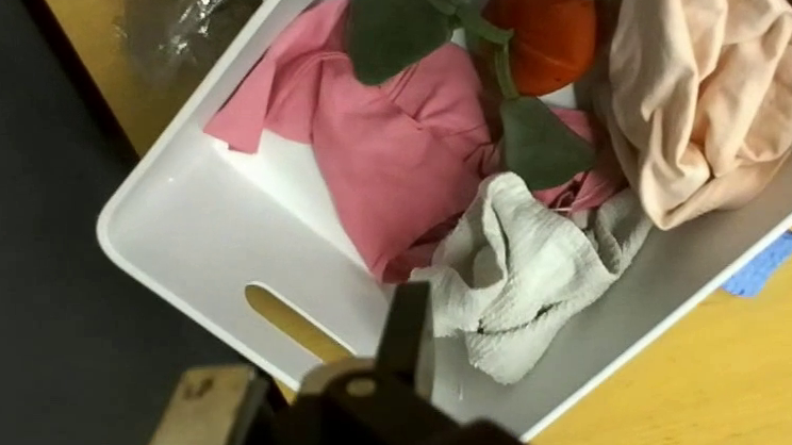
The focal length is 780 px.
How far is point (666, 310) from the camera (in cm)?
47.7
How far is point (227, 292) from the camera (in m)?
0.503
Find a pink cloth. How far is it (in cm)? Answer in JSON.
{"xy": [398, 134], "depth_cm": 55.6}
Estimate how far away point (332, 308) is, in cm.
56.8
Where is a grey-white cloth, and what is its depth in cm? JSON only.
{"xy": [526, 267], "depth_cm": 50.0}
